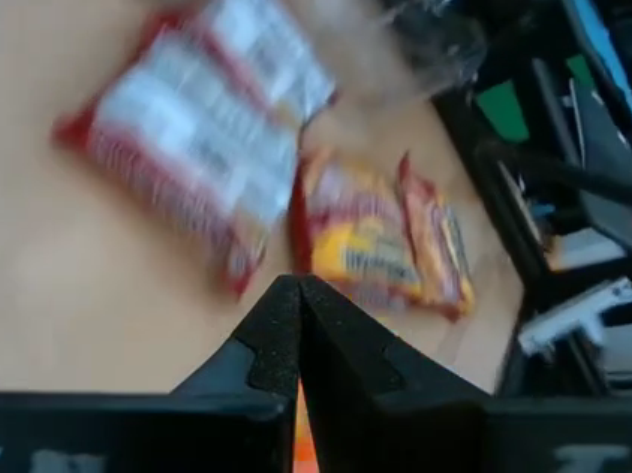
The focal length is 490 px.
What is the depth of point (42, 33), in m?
0.261
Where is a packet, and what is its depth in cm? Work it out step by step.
Position in the image: (172, 129)
Endpoints: (116, 81), (279, 219)
Size in pixels = √((279 − 116)² + (219 − 81)²) = 214 px
Actual size ≈ 11.8 cm
Depth = focal length × actual size ÷ size in pixels = 490 × 11.8 ÷ 214 = 27.0 cm
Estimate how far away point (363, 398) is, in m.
0.061
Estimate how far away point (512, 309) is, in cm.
61.4
